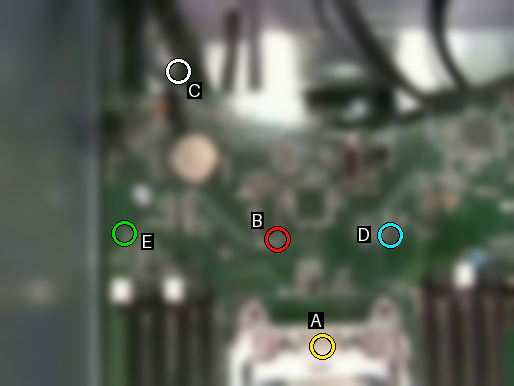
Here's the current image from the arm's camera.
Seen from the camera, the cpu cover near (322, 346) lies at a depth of 0.186 m.
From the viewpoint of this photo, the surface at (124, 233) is 0.206 m away.
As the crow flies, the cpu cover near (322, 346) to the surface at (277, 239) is 0.049 m.
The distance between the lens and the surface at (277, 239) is 0.200 m.
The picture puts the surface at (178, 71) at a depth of 0.224 m.
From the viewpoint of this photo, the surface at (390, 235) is 0.196 m away.
